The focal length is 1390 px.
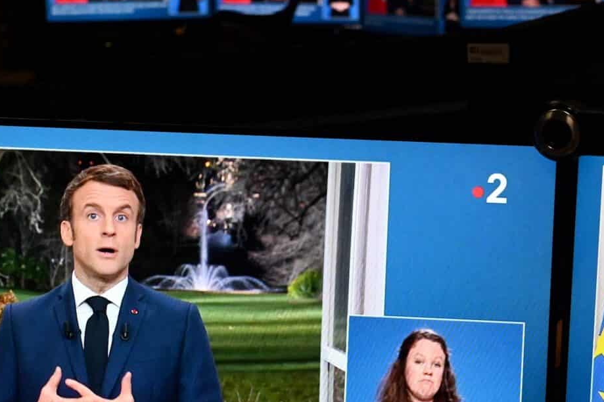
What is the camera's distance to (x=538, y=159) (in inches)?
43.4

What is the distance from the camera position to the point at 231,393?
3.70ft

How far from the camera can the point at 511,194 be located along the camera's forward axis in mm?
1109

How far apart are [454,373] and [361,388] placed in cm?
8

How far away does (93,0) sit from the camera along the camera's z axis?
561cm

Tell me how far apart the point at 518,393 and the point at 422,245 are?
142 millimetres

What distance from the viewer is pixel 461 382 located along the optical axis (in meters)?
1.11

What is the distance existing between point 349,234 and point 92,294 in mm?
218

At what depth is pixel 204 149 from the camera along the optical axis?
114 centimetres

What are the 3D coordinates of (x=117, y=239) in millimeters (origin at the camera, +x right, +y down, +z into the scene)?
(-150, 32, 1148)

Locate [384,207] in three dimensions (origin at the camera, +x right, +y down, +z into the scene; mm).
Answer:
(66, 5, 1122)

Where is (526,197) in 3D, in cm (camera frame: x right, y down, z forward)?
(18, 0, 111)

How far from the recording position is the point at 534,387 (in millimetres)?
1103

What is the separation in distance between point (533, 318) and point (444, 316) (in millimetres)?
71

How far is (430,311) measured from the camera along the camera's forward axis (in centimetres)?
111

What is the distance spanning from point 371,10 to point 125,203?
4.44 metres

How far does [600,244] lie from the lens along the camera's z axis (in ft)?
3.58

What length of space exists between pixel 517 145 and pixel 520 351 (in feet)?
0.54
